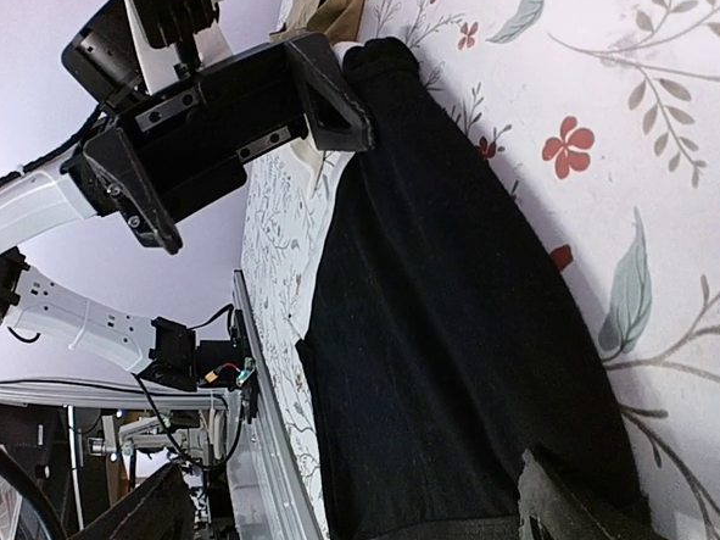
### distance camera the point at (474, 348)
around 0.11 m

### Say the depth of the point at (155, 365).
around 0.47 m

### Distance, the point at (534, 21) to the point at (474, 348)?
around 0.10 m

### Could you work out the distance between the point at (626, 154) and the point at (685, 224)?
around 0.02 m

### Please report the distance between the lens and the point at (626, 154).
around 0.08 m

### How much is the distance from the point at (574, 100) to the point at (155, 365)?
around 0.52 m

### Does the camera see the point at (685, 224) from a shorter distance than the point at (534, 21)?
yes

### Please report how much more distance separates the camera from the point at (433, 161) than from the point at (574, 100).
around 0.04 m

